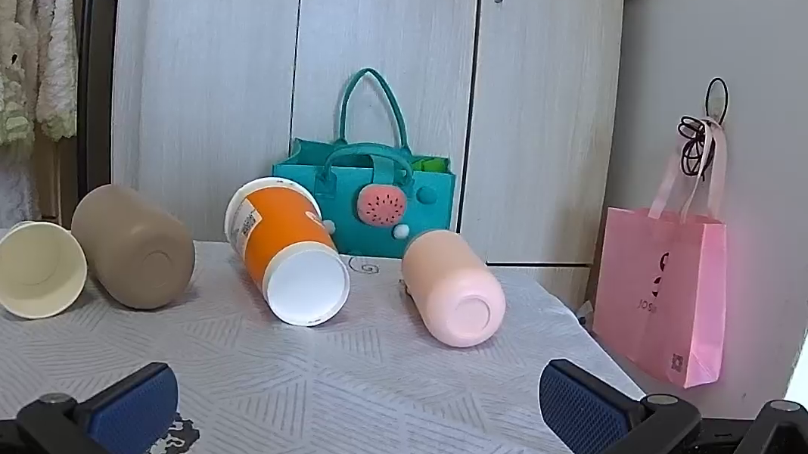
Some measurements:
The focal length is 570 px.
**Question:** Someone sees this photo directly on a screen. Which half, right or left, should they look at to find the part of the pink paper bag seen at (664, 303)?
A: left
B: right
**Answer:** B

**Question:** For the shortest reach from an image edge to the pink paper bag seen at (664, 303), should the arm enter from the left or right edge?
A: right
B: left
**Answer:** A

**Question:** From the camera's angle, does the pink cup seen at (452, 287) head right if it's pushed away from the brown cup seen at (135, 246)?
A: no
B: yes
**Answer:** B

